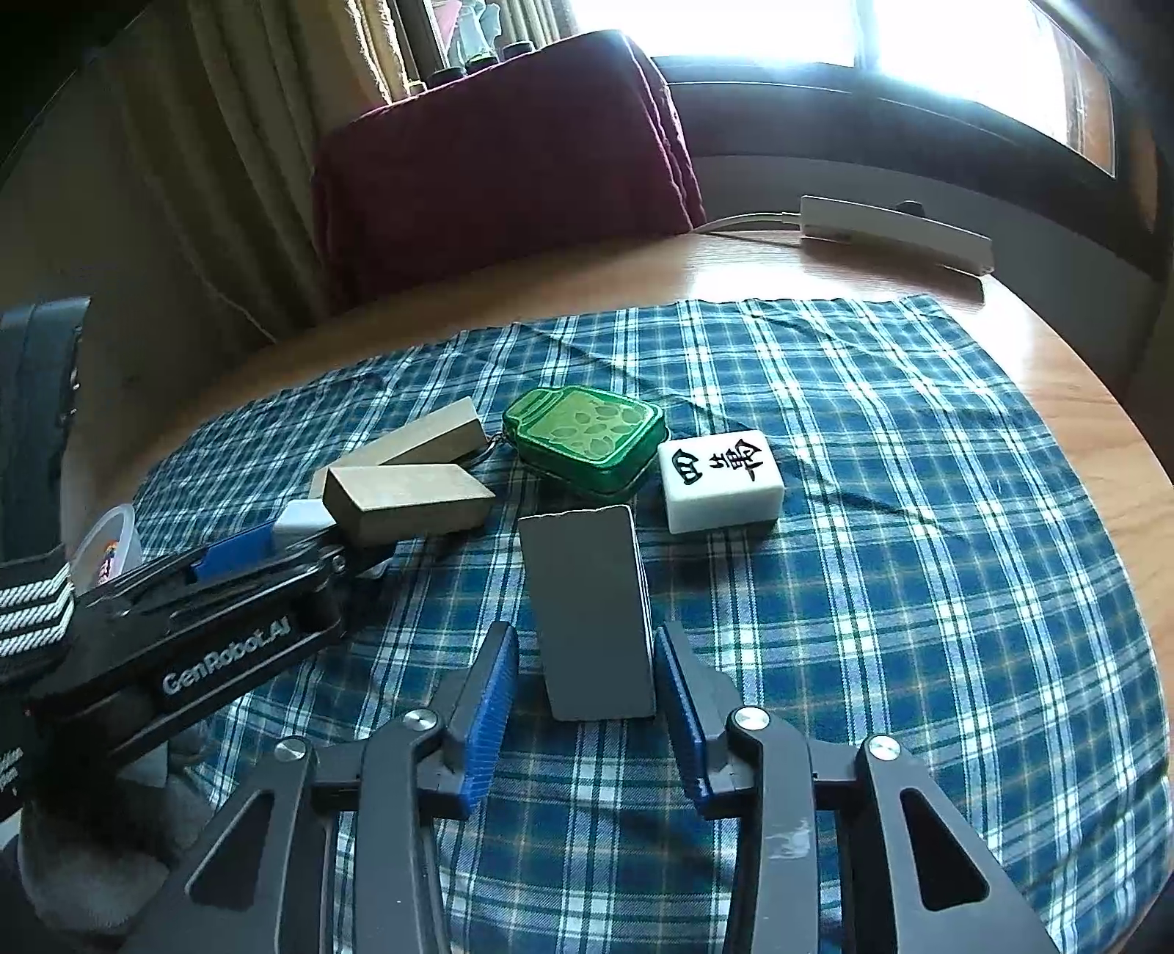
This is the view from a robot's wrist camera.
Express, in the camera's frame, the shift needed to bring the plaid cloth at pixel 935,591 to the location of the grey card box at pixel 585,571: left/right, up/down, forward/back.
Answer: left: 116 millimetres, up: 11 millimetres and back: 4 millimetres
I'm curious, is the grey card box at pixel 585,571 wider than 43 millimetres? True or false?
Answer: false
